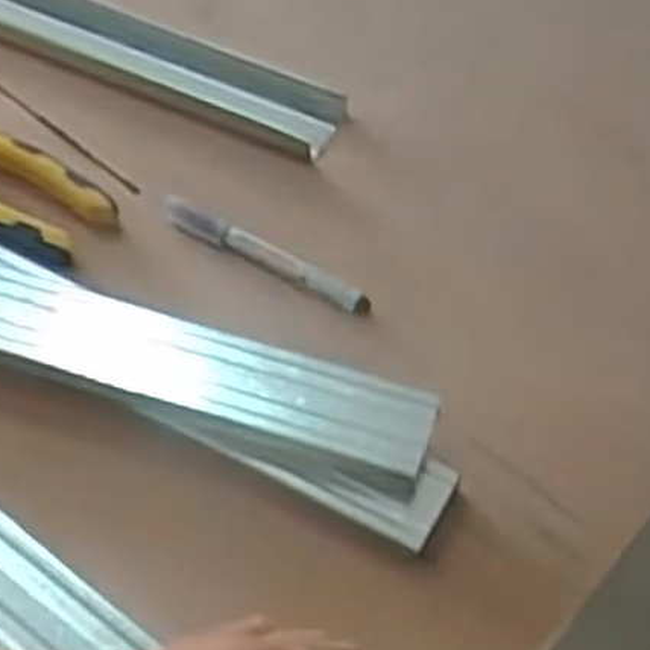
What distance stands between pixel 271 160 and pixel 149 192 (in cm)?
7.3

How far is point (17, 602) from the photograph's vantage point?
550 mm

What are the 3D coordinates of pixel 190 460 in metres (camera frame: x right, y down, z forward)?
(-0.066, 0.068, 0.590)

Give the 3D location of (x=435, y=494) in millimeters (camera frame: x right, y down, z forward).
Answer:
(54, 83, 564)

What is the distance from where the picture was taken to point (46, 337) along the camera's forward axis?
0.601m

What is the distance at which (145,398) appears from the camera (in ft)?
1.927

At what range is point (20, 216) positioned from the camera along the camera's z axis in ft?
2.187

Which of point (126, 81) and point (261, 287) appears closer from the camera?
point (261, 287)

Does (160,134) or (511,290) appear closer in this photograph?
(511,290)

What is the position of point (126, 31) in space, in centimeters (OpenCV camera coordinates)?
(-12.2, -18.3, 74.8)

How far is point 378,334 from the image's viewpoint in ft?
2.104

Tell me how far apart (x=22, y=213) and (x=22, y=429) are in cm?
12.6

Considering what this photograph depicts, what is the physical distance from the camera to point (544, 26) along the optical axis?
1008 mm

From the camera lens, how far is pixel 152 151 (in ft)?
2.328

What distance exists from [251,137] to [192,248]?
0.279 feet

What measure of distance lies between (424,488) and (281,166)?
0.762 ft

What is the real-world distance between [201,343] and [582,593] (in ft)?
0.741

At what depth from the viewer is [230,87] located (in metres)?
0.728

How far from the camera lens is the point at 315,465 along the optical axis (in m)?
0.572

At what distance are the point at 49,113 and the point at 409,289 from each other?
0.824 feet
